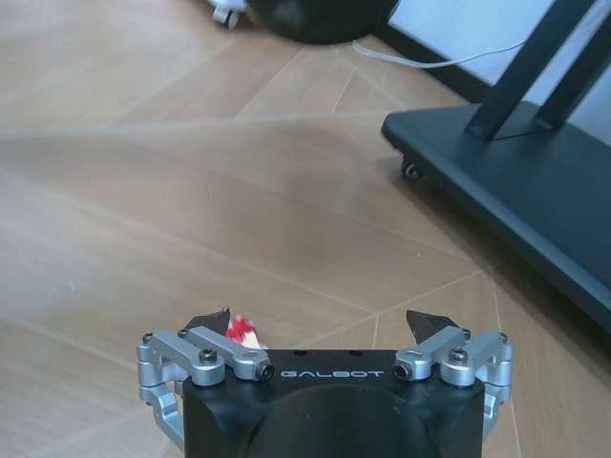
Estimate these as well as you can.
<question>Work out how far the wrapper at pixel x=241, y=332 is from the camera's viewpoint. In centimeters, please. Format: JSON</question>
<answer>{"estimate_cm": 30.4}</answer>
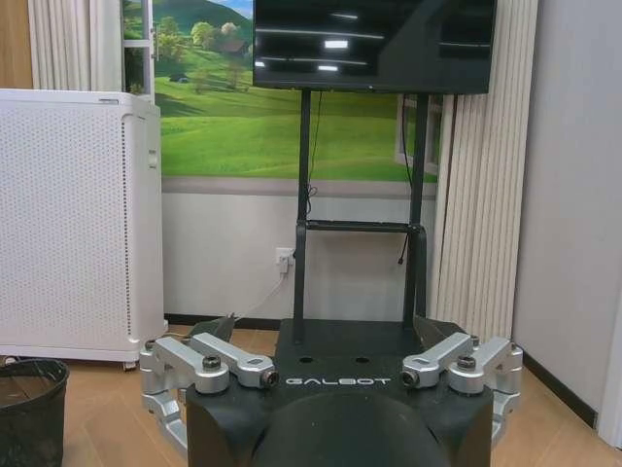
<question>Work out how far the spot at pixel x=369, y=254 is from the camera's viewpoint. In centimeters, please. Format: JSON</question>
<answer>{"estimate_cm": 190.2}</answer>
